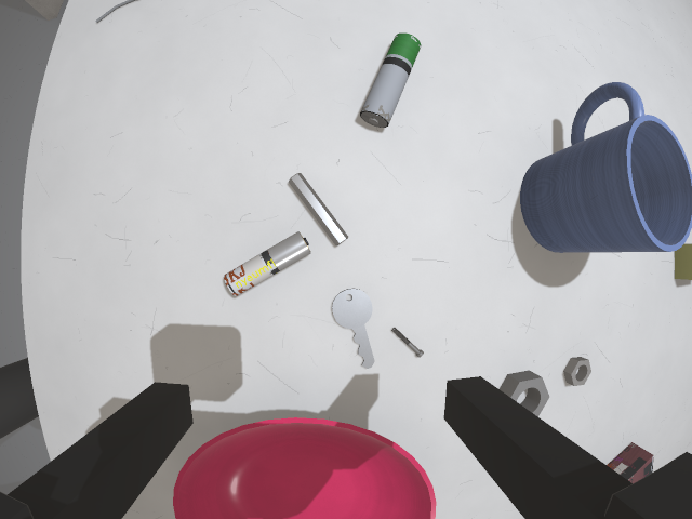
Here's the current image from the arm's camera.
Operator: What's the depth to the bowl near <302, 475>? Report lengths in cm.
Robot: 20.0
Operator: What's the depth to the nut near <523, 382>? Report lengths in cm.
Robot: 19.8
Operator: What's the depth to the bolt near <408, 343>? Report lengths in cm.
Robot: 20.5
Operator: What's the depth to the mug near <600, 186>? Report lengths in cm.
Robot: 13.7
Operator: What's the depth to the battery near <267, 264>? Report lengths in cm.
Robot: 18.7
Operator: What's the depth to the key near <355, 319>? Report lengths in cm.
Robot: 20.2
Operator: How far does the bolt near <408, 343> sit from the battery near <267, 264>? Report lengths in cm.
Robot: 9.5
